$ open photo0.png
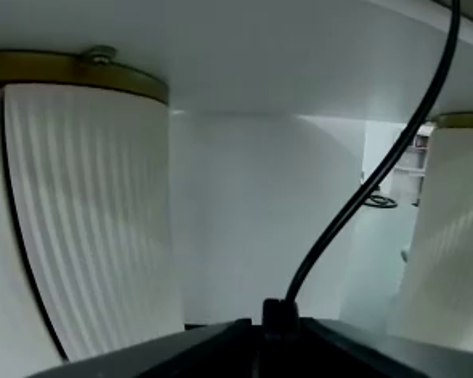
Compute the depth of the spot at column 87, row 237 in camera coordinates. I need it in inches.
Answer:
Somewhere near 7.4 inches.
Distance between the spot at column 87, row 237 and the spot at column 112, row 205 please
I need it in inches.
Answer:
I get 1.4 inches.
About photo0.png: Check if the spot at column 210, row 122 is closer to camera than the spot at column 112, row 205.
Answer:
no
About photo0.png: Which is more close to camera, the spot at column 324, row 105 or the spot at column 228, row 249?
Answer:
The spot at column 324, row 105, I think.
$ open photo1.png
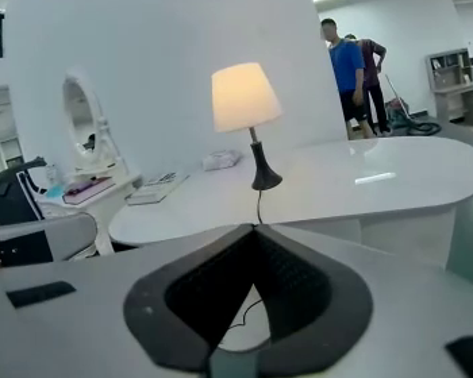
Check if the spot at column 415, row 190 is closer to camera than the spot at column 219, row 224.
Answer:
yes
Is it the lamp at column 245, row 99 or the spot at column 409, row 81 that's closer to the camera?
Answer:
Pretty sure it's the lamp at column 245, row 99.
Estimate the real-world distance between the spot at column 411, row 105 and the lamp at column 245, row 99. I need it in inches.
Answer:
Looks like 145.2 inches.
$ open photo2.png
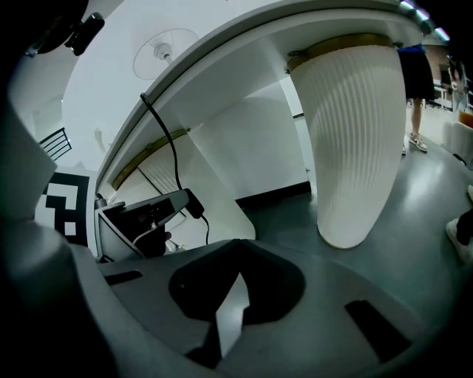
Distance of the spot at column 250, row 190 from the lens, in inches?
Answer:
Around 33.6 inches.
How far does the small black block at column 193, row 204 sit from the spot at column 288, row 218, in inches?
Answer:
I'd say 26.1 inches.
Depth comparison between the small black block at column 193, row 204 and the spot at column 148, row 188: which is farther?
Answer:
The spot at column 148, row 188 is the more distant one.
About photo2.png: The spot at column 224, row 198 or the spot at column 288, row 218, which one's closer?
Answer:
the spot at column 224, row 198
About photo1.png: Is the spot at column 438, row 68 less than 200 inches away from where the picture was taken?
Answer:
yes
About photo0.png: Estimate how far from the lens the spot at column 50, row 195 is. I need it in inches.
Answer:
Close to 6.3 inches.
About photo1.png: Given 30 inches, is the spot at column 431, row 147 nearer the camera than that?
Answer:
yes
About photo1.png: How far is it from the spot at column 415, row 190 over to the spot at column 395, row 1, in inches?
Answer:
About 151.6 inches.
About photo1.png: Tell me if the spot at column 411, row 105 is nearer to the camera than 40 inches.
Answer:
no
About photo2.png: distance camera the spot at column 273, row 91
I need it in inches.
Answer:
That's 17.6 inches.
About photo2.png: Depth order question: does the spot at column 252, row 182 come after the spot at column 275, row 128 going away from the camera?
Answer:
yes
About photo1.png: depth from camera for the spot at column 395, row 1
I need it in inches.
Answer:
Its depth is about 70.0 inches.
